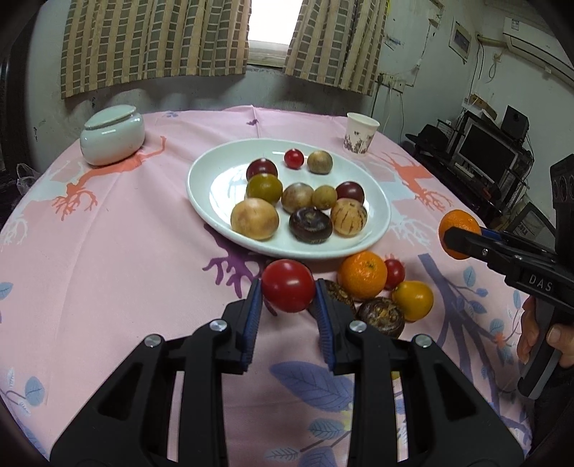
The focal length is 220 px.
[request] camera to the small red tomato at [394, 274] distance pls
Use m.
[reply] About 0.195 meters.
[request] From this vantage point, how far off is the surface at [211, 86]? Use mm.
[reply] About 805 millimeters.
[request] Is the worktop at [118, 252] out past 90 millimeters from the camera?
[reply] Yes.
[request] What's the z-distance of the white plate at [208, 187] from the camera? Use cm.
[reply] About 25.7 centimeters.
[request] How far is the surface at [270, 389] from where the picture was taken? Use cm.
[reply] About 12.3 centimeters.
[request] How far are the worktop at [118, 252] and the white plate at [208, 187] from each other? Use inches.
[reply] About 5.2 inches.
